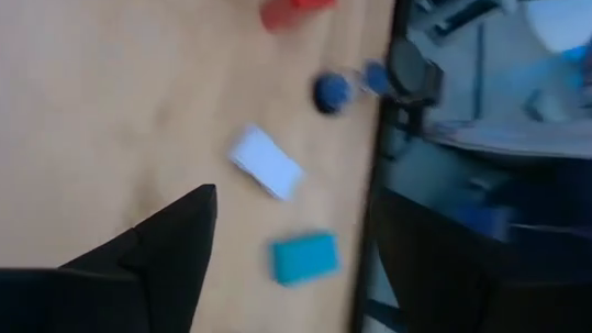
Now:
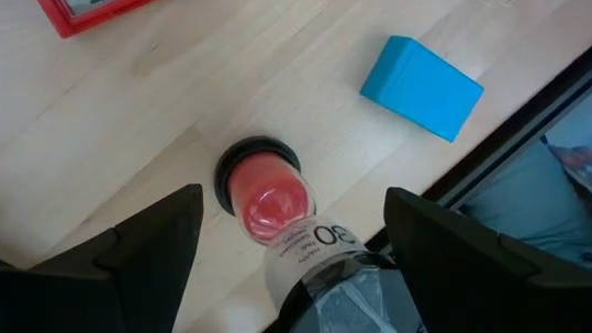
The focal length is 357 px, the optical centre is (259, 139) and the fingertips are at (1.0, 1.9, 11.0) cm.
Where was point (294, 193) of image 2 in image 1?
out of view
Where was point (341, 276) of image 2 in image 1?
out of view
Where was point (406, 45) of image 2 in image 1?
[283, 247]
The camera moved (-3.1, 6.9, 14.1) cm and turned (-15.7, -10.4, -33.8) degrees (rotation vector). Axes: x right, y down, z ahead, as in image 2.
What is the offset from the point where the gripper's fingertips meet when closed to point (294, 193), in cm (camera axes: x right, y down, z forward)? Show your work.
Match in image 1: out of view, so can't triangulate
Depth by eye ≈ 15.7 cm
Right of the camera = (x - centre x) · depth / focal length = (294 - 259) · 15.7 / 357 = 1.5 cm
Down from the camera = (y - centre y) · depth / focal length = (193 - 139) · 15.7 / 357 = 2.4 cm
Offset = (right, down, depth) - fingertips = (1.5, 2.4, 15.7) - (1.0, 1.9, 11.0) = (0.5, 0.5, 4.7) cm
Between the fingers? no
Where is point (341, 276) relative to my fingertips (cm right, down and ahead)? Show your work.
Match in image 1: out of view, so can't triangulate
Depth by eye ≈ 9.8 cm
Right of the camera = (x - centre x) · depth / focal length = (341 - 259) · 9.8 / 357 = 2.3 cm
Down from the camera = (y - centre y) · depth / focal length = (276 - 139) · 9.8 / 357 = 3.8 cm
Offset = (right, down, depth) - fingertips = (2.3, 3.8, 9.8) - (1.0, 1.9, 11.0) = (1.3, 1.9, -1.2) cm
Between the fingers? maybe
